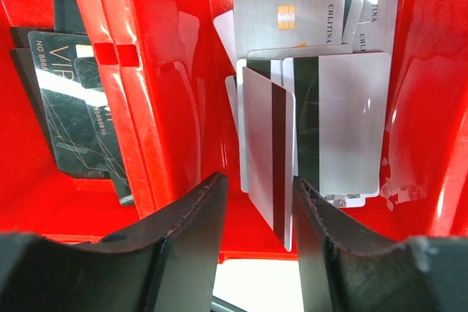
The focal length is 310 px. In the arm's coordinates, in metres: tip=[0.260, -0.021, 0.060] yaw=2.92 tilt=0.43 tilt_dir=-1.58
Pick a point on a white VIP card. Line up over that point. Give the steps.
White VIP card: pixel (289, 20)
Going straight down, the gripper lands at: (261, 165)
Gap right in the picture ~ 0.011 m
Gap up in the picture ~ 0.070 m
Picture right, in the arm's axes = (cos(yaw), sin(yaw)) = (cos(2.92), sin(2.92)) = (-0.976, 0.220)
Picture up, in the arm's axes = (-sin(yaw), cos(yaw)) = (-0.220, -0.976)
Move = gap right * picture right + gap up * picture up = 0.011 * (-0.976, 0.220) + 0.070 * (-0.220, -0.976) = (-0.026, -0.066) m
Target = tip + move = (0.260, -0.021) + (-0.026, -0.066) = (0.234, -0.087) m
Length of the move = sqrt((-0.026)**2 + (-0.066)**2) = 0.071 m
Lined up already (within 0.02 m)? 0.071 >= 0.02, so no
